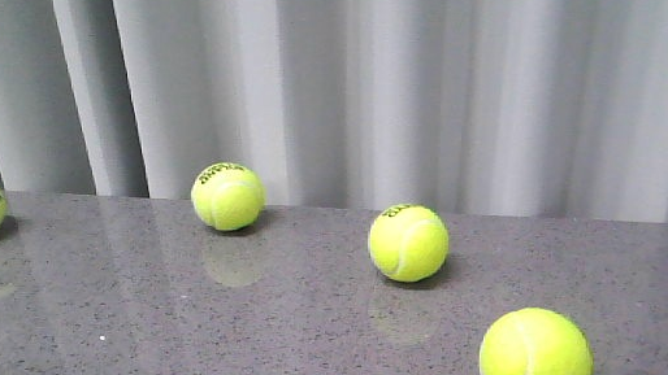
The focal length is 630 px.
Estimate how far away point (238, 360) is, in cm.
45.1
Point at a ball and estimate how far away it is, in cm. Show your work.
Position in the image: (534, 360)
Edge pixels: (478, 362), (593, 362)
Size in the image = 593 - 478 = 115 px
True size ≈ 6.7 cm
Depth = focal length * true size / size in the image = 630 * 6.7 / 115 = 36.7 cm
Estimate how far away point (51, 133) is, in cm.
71.9
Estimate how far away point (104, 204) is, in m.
0.72
